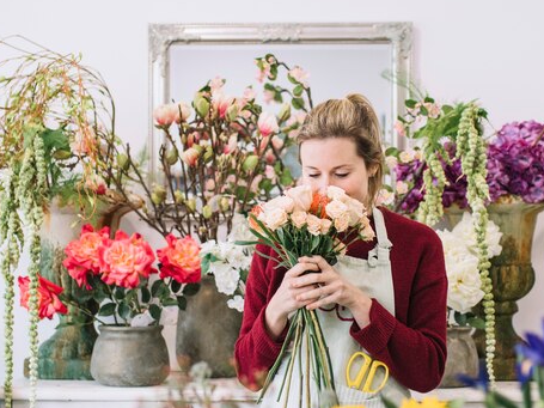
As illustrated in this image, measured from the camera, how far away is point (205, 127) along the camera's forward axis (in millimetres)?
2508

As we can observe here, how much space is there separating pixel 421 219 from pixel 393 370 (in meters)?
0.65

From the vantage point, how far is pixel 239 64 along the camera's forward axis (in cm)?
272

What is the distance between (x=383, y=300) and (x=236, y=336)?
0.79 meters

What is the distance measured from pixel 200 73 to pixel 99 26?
367 millimetres

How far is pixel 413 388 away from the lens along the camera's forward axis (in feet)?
5.78

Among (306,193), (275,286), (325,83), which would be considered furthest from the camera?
(325,83)

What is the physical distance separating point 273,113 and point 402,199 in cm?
50

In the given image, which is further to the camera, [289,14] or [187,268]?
[289,14]

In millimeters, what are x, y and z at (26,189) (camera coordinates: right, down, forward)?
(-632, -37, 2142)

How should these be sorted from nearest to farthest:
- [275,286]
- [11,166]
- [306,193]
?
[306,193] → [275,286] → [11,166]

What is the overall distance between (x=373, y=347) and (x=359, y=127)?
456 mm

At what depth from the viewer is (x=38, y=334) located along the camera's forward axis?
2674mm

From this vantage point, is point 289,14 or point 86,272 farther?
point 289,14

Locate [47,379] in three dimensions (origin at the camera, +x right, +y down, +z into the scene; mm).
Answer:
(-662, 518, 2443)

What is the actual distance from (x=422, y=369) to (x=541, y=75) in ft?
4.55

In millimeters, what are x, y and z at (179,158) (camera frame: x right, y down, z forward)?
(-289, -143, 2610)

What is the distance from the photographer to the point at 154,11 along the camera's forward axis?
2744 mm

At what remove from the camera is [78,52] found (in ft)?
8.96

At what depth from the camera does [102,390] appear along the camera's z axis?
226cm

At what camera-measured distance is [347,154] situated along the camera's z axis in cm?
172

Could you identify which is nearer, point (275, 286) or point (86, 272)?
point (275, 286)

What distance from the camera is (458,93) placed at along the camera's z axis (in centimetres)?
270
